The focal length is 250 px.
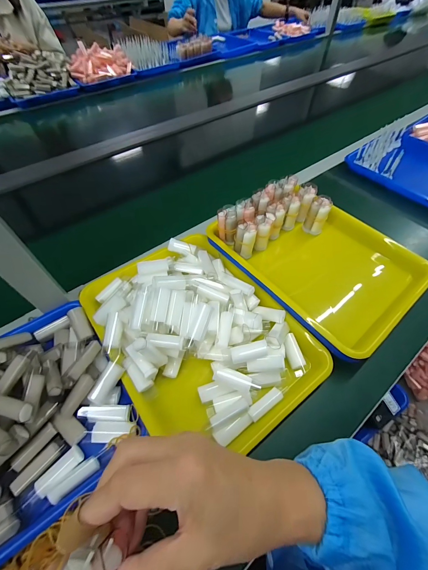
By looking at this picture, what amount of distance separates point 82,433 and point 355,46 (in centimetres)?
287.8

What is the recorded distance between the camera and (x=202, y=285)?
382 millimetres

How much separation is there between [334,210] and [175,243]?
1.054 feet

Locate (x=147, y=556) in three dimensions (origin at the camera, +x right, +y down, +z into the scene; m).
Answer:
(-0.039, 0.160, 0.149)

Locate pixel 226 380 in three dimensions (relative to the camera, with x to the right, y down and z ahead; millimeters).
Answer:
(16, 125, 332)

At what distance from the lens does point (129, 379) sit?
0.331 metres

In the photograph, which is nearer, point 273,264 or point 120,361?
point 120,361

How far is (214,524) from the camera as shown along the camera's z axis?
15.4cm

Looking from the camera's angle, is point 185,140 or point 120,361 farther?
point 185,140

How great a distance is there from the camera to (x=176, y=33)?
1.315 m

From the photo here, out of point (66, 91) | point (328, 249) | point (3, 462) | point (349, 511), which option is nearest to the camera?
point (349, 511)

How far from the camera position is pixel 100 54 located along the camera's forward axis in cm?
97.8

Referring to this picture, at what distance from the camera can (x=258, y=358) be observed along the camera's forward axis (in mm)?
335

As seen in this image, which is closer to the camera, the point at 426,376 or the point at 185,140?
the point at 426,376

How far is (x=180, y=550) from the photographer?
152 mm

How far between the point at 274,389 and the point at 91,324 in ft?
0.907

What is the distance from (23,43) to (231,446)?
1.602 meters

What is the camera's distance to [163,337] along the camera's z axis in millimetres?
350

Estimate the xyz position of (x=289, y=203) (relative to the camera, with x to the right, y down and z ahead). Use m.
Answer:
(0.139, -0.149, 0.463)

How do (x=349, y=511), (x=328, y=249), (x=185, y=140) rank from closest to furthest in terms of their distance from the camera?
(x=349, y=511) < (x=328, y=249) < (x=185, y=140)

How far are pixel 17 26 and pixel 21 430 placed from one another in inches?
59.16

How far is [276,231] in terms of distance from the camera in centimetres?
47.6

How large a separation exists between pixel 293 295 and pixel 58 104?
1.087 m
